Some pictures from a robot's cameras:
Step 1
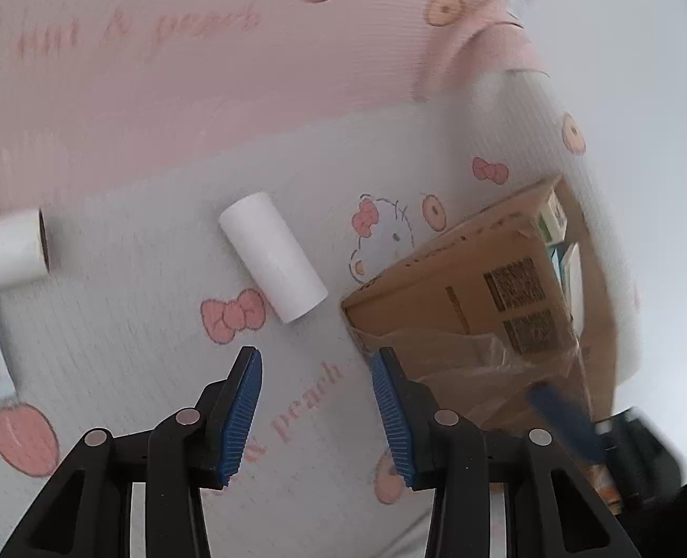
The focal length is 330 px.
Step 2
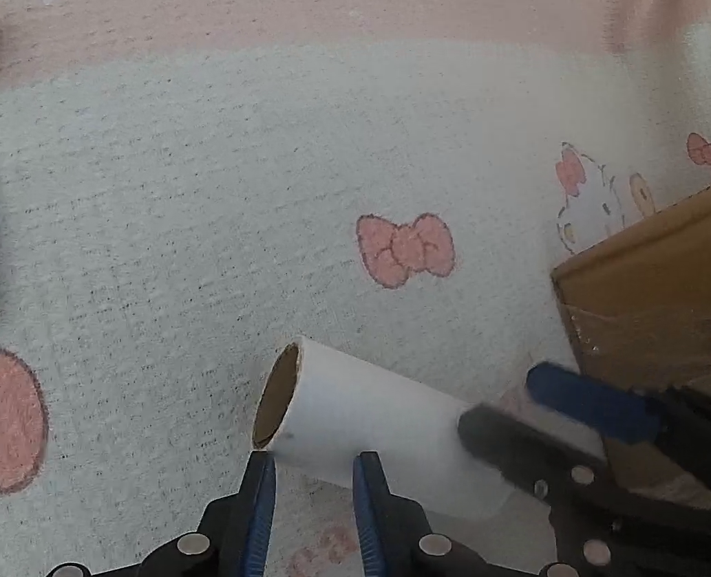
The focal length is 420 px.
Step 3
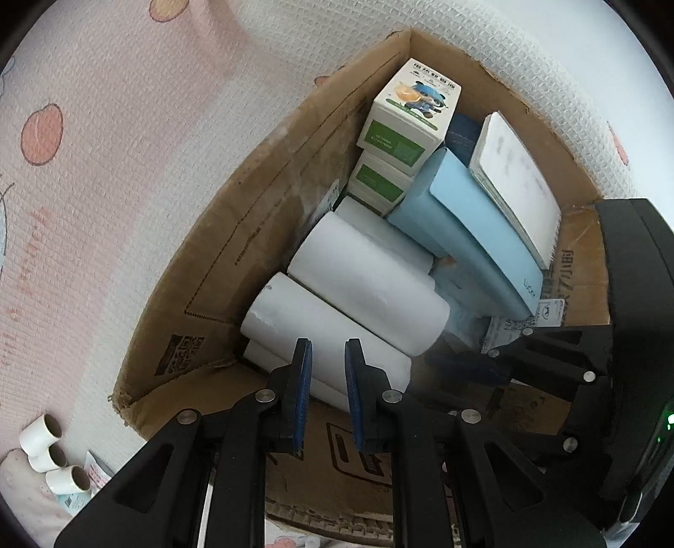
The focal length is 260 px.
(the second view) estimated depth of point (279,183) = 0.184 metres.
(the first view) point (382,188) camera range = 0.398 metres.
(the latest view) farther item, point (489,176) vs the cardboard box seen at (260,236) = Point (489,176).
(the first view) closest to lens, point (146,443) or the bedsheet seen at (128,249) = Point (146,443).
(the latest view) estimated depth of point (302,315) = 0.147 metres.
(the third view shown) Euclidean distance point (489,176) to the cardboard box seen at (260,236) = 0.152 metres.
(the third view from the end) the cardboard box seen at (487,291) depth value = 0.193 metres.
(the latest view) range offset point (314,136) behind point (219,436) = 0.050 metres.
